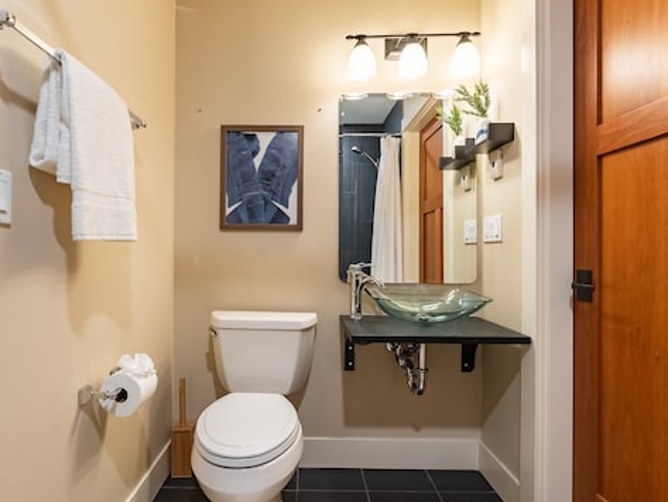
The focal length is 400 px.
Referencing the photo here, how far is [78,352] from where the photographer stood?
1071mm

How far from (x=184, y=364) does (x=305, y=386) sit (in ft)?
1.98

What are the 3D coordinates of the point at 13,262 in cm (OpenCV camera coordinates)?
(-71, 2, 82)

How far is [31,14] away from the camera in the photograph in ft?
2.92

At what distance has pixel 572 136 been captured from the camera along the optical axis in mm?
1490

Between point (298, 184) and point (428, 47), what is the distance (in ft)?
2.97

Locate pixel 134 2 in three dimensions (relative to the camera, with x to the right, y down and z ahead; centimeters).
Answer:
(-75, -93, 143)

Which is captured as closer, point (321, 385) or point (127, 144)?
point (127, 144)

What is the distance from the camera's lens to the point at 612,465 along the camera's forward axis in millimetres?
1352

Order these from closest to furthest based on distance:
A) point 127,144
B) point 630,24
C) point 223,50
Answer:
point 127,144 < point 630,24 < point 223,50

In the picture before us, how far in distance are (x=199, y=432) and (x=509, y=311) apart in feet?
4.16

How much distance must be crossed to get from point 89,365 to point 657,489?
1626 millimetres

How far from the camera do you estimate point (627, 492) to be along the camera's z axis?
129cm

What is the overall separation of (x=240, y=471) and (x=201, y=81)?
1.69 metres

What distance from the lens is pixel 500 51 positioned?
179cm

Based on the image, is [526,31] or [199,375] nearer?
[526,31]

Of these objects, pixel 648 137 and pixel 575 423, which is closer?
pixel 648 137

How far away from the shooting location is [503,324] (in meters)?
1.76

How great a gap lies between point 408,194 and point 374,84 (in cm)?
56

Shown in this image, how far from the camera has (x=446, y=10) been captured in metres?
1.99

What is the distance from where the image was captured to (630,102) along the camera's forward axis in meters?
1.27

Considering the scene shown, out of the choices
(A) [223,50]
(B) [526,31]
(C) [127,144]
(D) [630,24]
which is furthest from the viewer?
(A) [223,50]

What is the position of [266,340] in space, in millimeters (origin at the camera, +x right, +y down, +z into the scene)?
(-296, 379, 1699)
